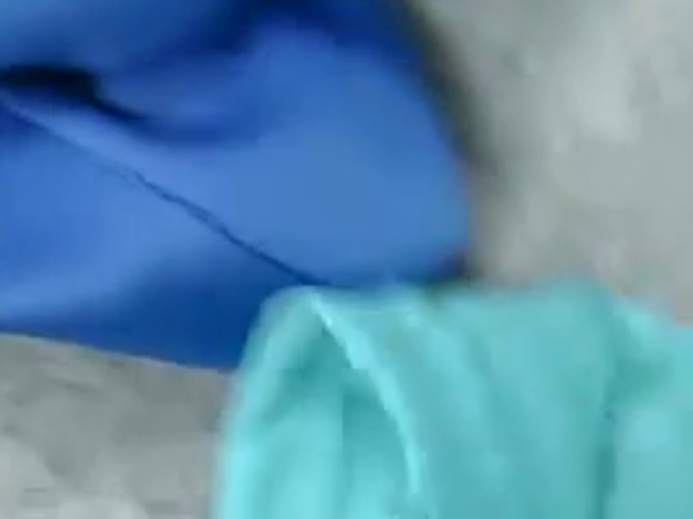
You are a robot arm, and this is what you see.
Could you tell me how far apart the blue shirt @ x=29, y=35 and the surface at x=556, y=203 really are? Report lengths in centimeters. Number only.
8.7
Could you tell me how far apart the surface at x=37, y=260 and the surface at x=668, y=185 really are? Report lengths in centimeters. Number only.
10.4
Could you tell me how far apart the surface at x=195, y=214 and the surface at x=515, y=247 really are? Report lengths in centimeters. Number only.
6.0
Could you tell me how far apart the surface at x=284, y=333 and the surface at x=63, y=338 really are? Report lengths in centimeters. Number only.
3.0
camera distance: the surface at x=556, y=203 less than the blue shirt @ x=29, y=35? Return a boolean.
False
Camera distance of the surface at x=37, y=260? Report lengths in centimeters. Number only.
15.9
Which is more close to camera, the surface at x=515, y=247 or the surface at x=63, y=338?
surface at x=63, y=338
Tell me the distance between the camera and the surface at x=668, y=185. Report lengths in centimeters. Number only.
20.0
